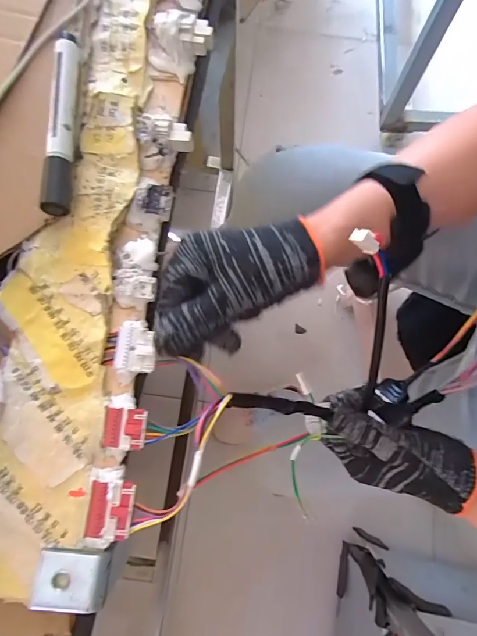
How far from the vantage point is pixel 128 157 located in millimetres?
269

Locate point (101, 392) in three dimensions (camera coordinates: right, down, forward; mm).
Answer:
(-86, 47, 242)

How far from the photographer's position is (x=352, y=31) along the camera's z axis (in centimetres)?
126.2

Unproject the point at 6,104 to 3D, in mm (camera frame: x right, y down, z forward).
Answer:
(-167, -154, 279)

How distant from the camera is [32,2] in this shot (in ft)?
0.959

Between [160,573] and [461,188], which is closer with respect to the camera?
[461,188]

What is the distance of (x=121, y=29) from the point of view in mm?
291

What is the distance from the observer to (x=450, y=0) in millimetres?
718

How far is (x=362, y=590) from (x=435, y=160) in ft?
2.888

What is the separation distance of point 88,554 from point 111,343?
0.403ft

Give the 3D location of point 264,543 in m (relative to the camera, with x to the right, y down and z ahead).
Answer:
(0.066, 0.579, 0.993)

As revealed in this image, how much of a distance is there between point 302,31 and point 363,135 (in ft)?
1.258

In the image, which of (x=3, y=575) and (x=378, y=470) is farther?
(x=378, y=470)

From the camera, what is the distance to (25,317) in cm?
24.6

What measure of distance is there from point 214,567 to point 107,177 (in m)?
1.000

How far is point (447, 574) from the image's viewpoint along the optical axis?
0.764 meters

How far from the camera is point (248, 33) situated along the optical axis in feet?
3.963

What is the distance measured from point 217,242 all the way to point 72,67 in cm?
16.0

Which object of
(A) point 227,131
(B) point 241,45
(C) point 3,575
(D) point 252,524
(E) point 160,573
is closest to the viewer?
(C) point 3,575

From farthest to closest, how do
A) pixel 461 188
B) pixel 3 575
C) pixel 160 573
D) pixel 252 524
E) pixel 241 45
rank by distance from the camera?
1. pixel 241 45
2. pixel 252 524
3. pixel 160 573
4. pixel 461 188
5. pixel 3 575

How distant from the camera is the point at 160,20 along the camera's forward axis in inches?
10.88

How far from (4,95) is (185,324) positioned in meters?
0.215

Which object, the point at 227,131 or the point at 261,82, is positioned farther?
the point at 261,82
